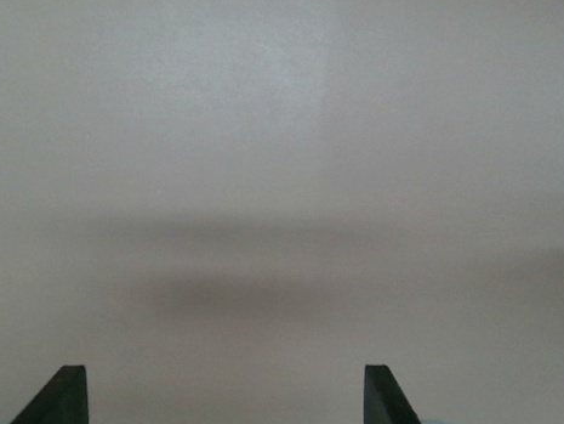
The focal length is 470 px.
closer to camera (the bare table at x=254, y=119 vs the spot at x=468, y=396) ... the bare table at x=254, y=119
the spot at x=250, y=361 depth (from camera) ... 59.7 centimetres
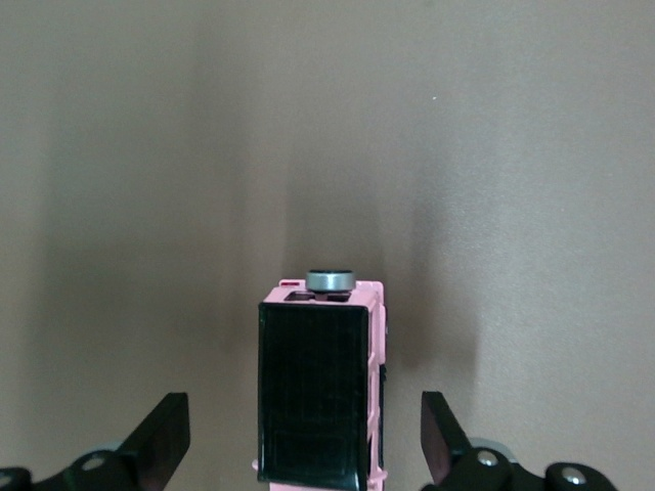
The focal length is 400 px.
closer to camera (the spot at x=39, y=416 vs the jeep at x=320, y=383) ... the jeep at x=320, y=383
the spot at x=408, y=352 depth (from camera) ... 19.1 centimetres
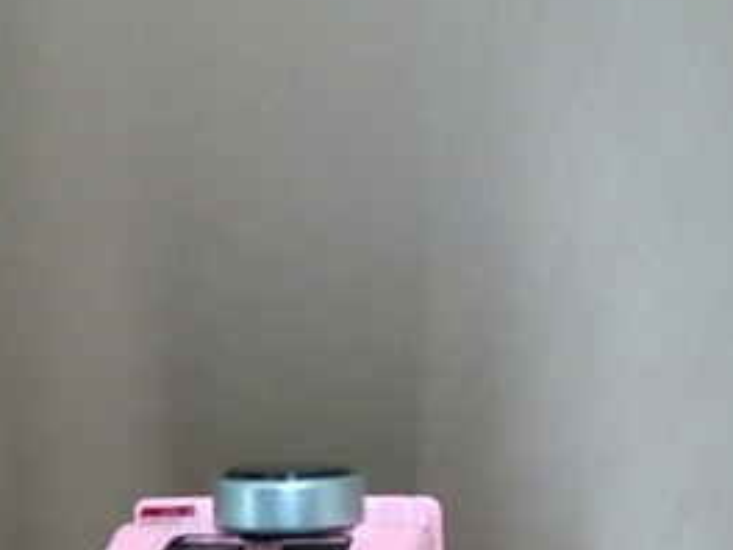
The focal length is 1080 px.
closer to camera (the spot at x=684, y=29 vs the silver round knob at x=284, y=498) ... the silver round knob at x=284, y=498
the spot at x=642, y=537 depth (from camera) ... 20.1 centimetres
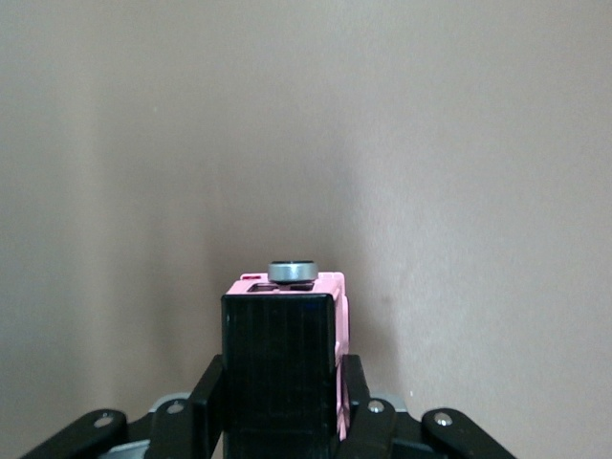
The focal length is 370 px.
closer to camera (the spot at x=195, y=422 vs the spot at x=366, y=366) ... the spot at x=195, y=422
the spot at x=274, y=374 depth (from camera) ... 13.0 centimetres
